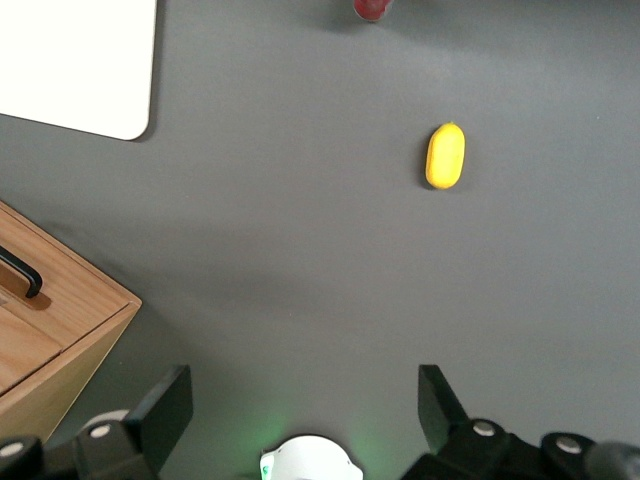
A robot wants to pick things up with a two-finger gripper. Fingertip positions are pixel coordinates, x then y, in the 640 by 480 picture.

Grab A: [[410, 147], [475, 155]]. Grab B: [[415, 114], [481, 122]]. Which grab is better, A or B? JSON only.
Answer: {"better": "A", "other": "slips"}

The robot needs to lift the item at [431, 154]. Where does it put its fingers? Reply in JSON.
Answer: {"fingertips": [[418, 154], [466, 157]]}

